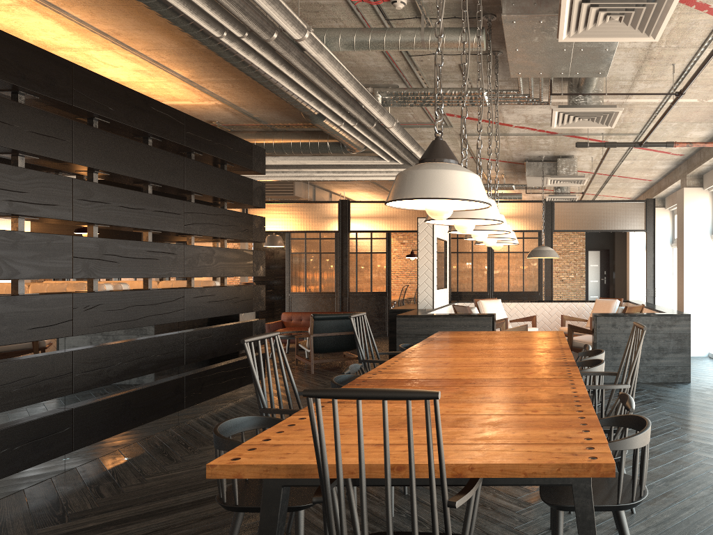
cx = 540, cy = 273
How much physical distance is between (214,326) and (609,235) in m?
14.1

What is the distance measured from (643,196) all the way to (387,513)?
39.9ft

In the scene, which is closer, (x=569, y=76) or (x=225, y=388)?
(x=569, y=76)

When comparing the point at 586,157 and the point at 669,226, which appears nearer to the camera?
the point at 586,157

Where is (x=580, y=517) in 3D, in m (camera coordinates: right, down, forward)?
(0.13, 0.79, 1.86)

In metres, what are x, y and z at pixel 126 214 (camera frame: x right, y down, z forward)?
(-3.13, -0.44, 4.38)

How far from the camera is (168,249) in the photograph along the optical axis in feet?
16.0

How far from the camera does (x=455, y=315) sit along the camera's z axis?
6.97 meters

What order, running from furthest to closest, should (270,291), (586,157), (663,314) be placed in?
(270,291) → (586,157) → (663,314)

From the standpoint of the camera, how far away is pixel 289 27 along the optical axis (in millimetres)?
3244

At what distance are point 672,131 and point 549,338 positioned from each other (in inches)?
148

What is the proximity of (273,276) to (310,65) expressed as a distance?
48.4 feet

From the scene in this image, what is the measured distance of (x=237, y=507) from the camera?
2132mm

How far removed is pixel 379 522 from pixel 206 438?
95.5 inches

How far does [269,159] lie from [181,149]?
198 cm

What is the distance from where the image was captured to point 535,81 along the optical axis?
5.36 metres

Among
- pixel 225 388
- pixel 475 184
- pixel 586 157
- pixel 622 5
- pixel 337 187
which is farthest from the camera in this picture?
pixel 337 187

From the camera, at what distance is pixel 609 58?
4.15 metres

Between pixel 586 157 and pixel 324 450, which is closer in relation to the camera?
pixel 324 450

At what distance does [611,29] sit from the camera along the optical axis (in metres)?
3.31

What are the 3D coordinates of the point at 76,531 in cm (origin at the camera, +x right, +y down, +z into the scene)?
(-238, 133, 298)

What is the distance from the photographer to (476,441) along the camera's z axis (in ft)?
6.02

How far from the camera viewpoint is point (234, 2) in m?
2.97
